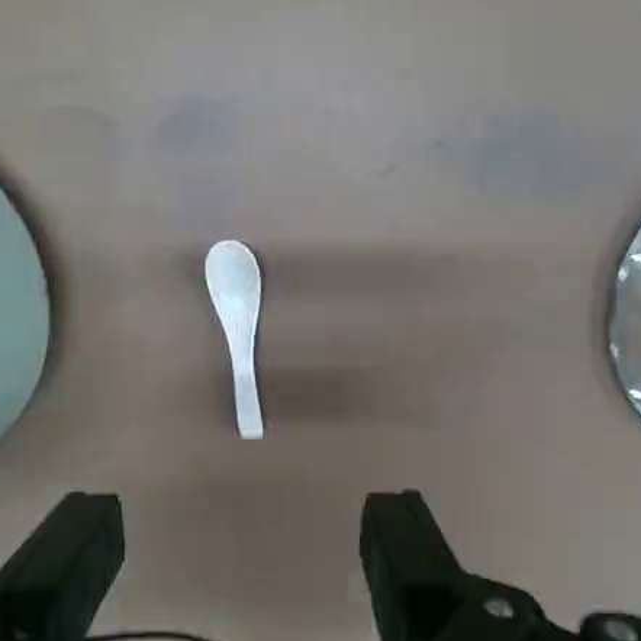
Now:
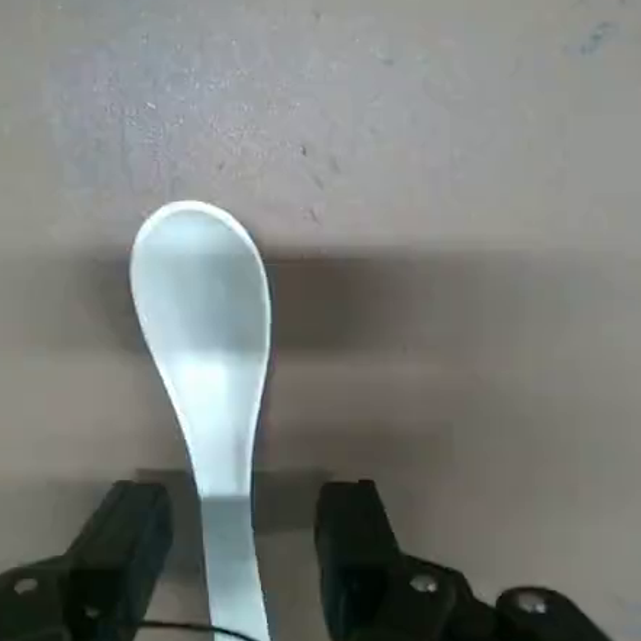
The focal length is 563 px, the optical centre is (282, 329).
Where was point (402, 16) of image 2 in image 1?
[312, 163]
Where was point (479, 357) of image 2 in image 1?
[350, 299]
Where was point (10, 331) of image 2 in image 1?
[153, 291]
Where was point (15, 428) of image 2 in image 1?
[153, 332]
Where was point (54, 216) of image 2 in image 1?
[172, 243]
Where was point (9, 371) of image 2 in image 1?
[152, 308]
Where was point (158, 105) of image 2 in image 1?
[215, 198]
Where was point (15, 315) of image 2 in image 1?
[155, 284]
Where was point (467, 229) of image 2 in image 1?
[342, 246]
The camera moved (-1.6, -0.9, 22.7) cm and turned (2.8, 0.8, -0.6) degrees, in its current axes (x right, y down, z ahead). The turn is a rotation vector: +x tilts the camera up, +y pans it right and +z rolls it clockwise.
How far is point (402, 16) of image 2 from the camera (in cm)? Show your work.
Match in image 1: (312, 163)
Lens distortion: small
Corrected for the turn = (312, 163) rotated by (-2.8, -0.8, 0.6) degrees = (305, 193)
Parallax in y = 193 - 16 = 177 px
Pixels from centre = 193 - 329 = -136 px
Depth = (focal length * move down - pixels from centre * move ahead) / parallax = (563 * (-0.9) - (-136) * 22.7) / 177 = (-506.7 - (-3087.2)) / 177 = 2580.5 / 177 = 14.6 cm
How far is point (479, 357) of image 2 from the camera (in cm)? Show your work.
Match in image 1: (350, 299)
Lens distortion: small
Corrected for the turn = (350, 299) rotated by (-2.8, -0.8, 0.6) degrees = (342, 327)
Parallax in x = 342 - 479 = -137 px
Pixels from centre = 342 - 282 = 60 px
Depth = (focal length * move right - pixels from centre * move ahead) / parallax = (563 * (-1.6) - 60 * 22.7) / (-137) = (-900.8 - 1362) / (-137) = -2262.8 / (-137) = 16.5 cm
